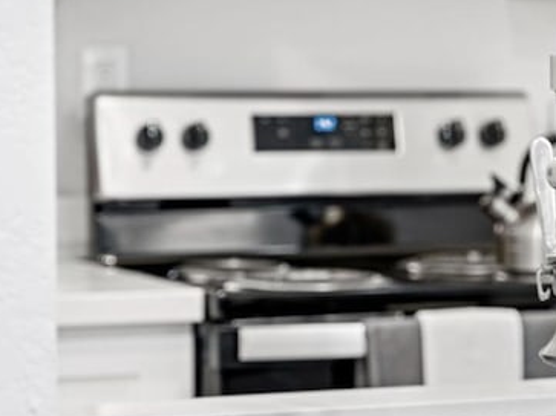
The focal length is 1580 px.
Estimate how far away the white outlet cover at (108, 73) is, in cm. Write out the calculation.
Endpoints: (89, 46), (89, 95)
Actual span ≈ 9.0 cm
Apparent span = 95 - 46 = 49 px
Distance from the camera = focal length · actual span / apparent span = 1580 · 9.0 / 49 = 290.2 cm
